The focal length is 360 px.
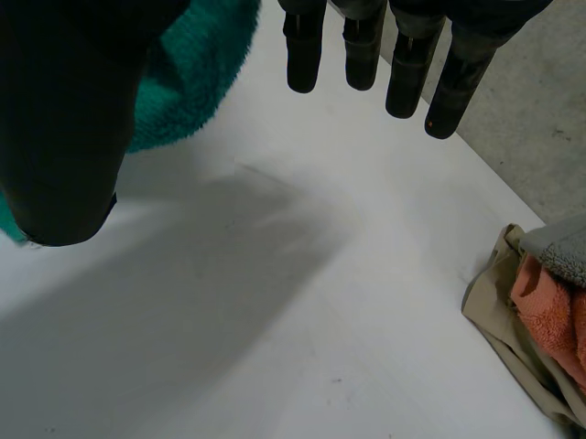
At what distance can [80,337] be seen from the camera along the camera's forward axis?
13.8cm

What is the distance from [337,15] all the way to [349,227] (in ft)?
1.79

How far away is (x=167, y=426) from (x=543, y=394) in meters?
0.28

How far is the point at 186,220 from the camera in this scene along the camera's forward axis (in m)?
0.20

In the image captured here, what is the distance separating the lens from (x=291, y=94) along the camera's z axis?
36.0cm

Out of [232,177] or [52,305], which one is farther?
[232,177]

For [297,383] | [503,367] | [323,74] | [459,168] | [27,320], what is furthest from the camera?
[459,168]

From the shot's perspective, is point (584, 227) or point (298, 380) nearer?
point (298, 380)

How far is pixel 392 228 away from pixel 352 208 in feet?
0.15

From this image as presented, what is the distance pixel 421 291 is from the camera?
28.2cm

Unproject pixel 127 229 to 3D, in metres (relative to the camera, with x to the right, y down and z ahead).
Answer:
(-0.079, 0.006, 0.176)

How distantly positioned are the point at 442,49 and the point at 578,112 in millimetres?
229

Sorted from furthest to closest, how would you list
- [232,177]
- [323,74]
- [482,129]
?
[482,129] → [323,74] → [232,177]

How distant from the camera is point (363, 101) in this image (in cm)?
46.0

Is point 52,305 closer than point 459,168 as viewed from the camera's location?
Yes

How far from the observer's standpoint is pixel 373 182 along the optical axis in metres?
0.34

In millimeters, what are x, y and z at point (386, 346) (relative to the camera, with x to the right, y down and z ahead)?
(61, 82, 226)

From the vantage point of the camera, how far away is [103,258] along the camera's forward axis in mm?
161

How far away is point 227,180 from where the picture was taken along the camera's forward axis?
0.772 feet

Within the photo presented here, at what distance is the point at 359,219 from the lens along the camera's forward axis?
0.963ft

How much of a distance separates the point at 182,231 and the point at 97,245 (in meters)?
0.04

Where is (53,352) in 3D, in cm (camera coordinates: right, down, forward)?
(-8.7, 5.0, 13.1)

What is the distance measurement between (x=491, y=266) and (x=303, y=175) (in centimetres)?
20.9
